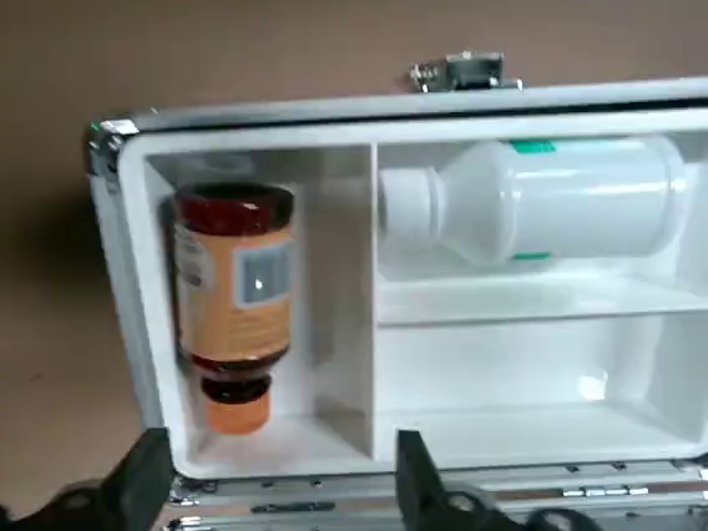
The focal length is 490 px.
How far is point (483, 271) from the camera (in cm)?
21.0
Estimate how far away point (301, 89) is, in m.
0.260
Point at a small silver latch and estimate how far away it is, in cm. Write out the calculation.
Location: (468, 70)
Opposite edges: (464, 51), (465, 89)
Apparent size = sqrt((465 - 464)^2 + (89 - 51)^2) = 38 px
True size ≈ 1.1 cm
Distance = focal length * true size / apparent size = 490 * 1.1 / 38 = 14.2 cm
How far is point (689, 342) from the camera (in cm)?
20.4
